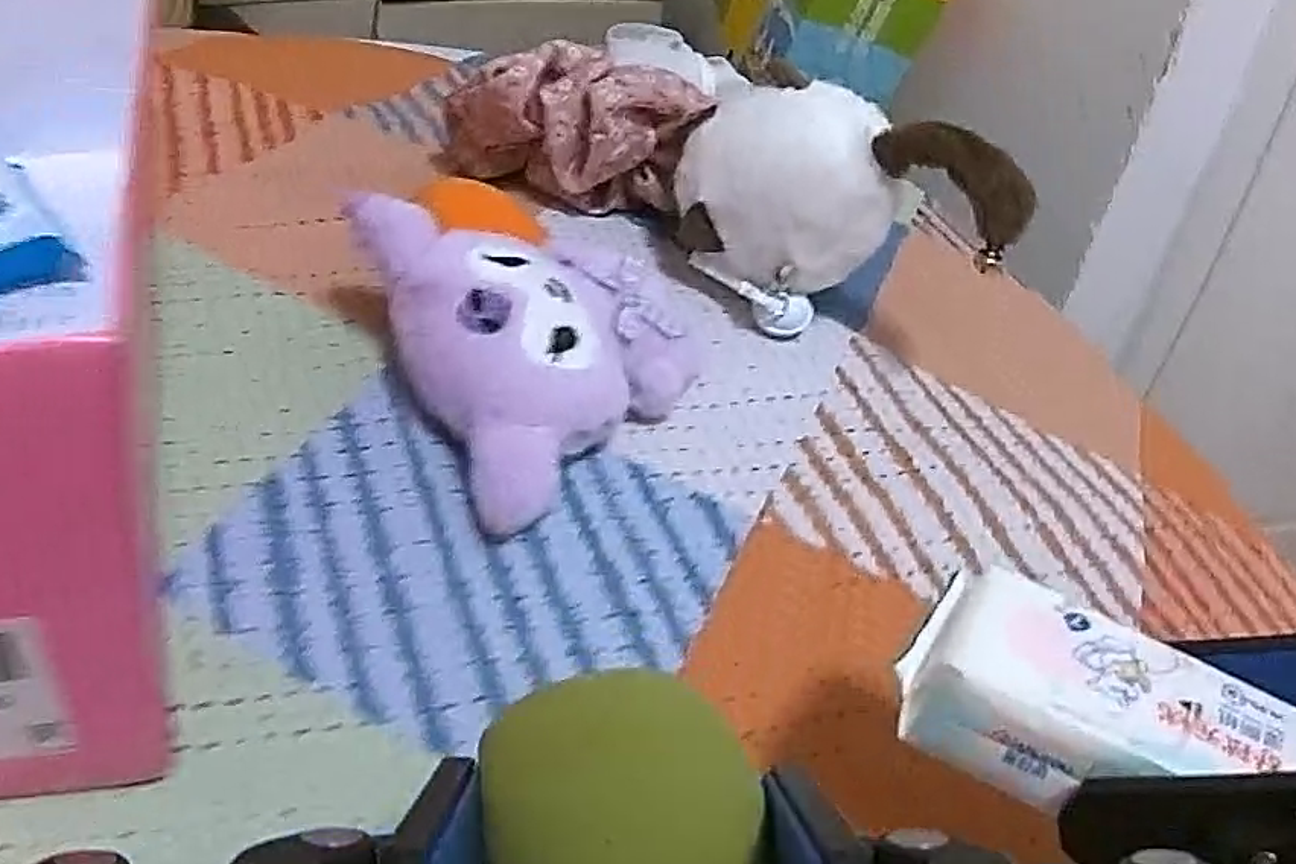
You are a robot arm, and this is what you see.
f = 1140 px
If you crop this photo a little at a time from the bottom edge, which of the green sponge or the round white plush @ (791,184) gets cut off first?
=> the green sponge
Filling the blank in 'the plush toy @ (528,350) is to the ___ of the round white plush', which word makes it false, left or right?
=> right
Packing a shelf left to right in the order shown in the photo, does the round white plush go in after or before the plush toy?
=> after
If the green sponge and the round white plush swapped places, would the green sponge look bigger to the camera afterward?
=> no
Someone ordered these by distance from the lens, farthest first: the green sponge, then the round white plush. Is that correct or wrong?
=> wrong
